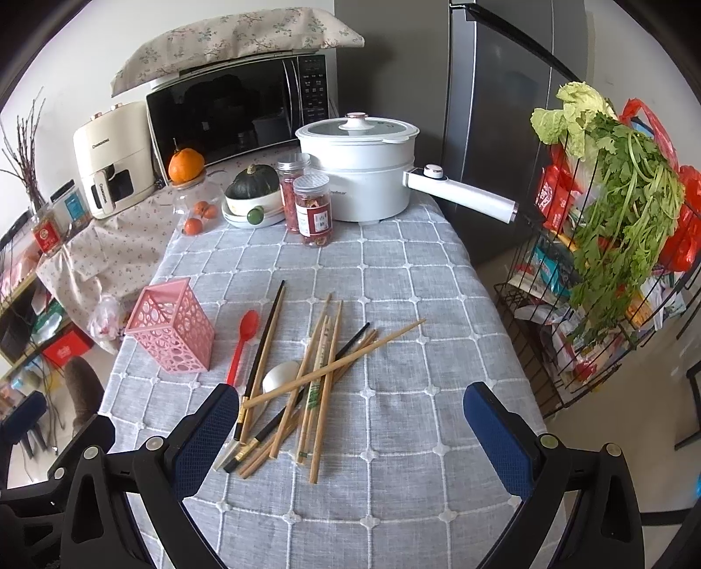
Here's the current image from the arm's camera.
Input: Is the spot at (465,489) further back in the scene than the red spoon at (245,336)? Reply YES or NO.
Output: NO
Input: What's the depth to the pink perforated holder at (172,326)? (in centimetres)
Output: approximately 22.7 cm
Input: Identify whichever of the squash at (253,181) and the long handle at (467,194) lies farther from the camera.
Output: the squash
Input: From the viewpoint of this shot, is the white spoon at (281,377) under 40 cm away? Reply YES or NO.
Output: YES
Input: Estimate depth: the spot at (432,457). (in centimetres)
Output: approximately 22.7 cm
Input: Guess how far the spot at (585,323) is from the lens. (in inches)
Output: approximately 9.7 in
